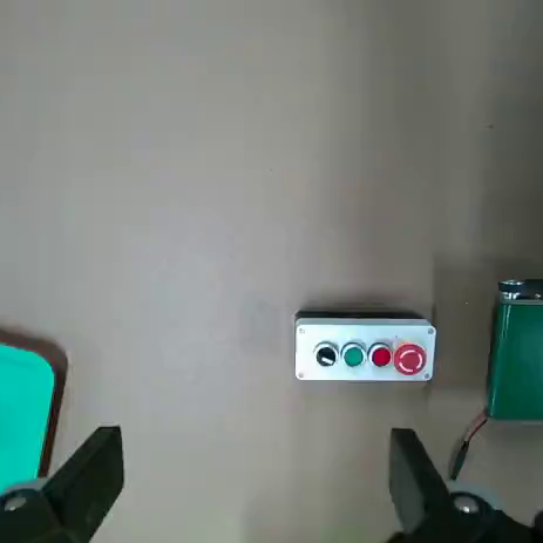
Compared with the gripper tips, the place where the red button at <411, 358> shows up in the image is higher.
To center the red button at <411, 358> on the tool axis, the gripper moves 0.154 m right and 0.082 m down.
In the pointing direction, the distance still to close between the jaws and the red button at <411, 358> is 0.382 m.
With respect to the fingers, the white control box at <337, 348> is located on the right.
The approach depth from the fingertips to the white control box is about 0.394 m.
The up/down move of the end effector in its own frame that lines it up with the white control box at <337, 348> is 0.074 m down.
